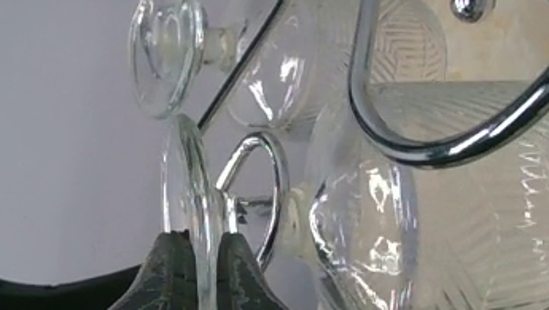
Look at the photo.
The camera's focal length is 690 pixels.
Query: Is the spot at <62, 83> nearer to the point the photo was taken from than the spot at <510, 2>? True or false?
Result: false
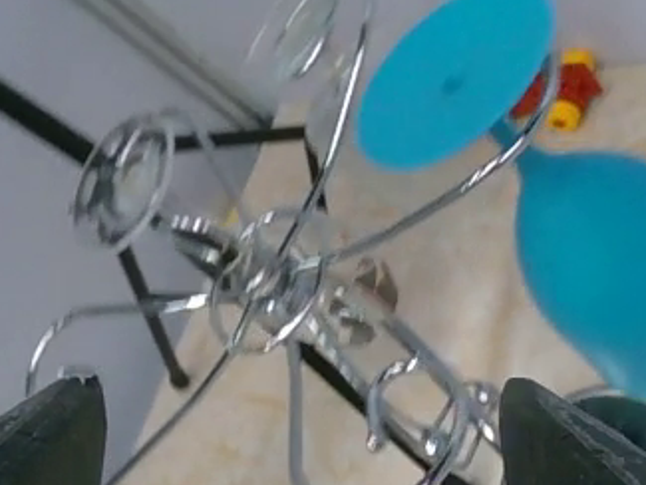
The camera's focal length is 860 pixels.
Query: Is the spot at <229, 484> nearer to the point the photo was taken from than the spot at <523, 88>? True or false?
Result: false
